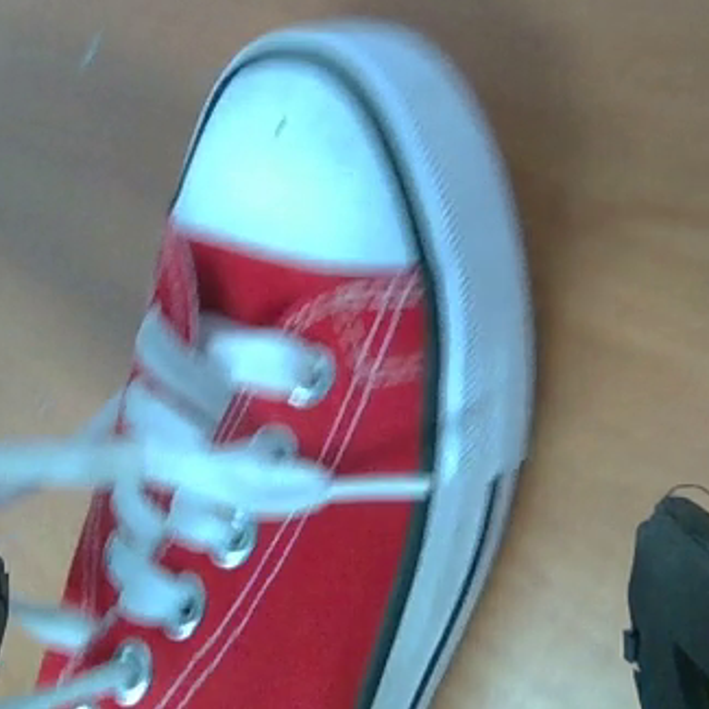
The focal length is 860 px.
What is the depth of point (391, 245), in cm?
15.8
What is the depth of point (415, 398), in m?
0.156
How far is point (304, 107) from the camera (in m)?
0.168
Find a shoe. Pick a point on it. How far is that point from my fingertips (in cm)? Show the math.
Where the fingertips would meet: pixel (311, 543), depth ≈ 9.5 cm
Shoe: pixel (341, 319), depth ≈ 15.8 cm
Forward = object depth - fingertip depth = 15.8 - 9.5 = 6.3 cm
Right of the fingertips ≈ 0.6 cm
Down from the fingertips ≈ -1.9 cm
Total distance = √(forward² + right² + down²) = √(6.3² + 0.6² + (-1.9)²) = 6.6 cm
